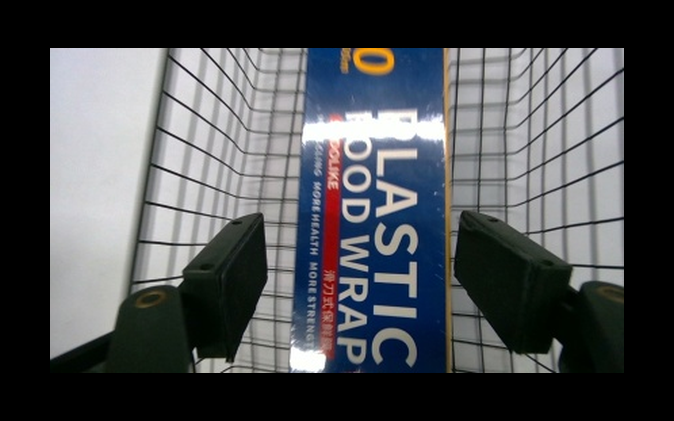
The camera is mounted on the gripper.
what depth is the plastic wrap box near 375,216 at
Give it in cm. Close to 9.9 cm.
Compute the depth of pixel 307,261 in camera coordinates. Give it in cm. 10.2 cm, roughly.
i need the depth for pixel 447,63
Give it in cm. It's about 10.2 cm away.
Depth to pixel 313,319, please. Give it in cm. That's 9.9 cm.
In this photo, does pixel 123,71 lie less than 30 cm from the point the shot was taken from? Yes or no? Yes.
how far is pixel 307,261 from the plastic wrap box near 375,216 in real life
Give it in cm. Around 2.8 cm, point to point.
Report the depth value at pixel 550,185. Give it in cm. Somewhere near 14.2 cm.
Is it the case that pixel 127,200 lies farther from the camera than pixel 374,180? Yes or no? Yes.
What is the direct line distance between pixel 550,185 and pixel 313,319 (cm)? approx 13.0 cm
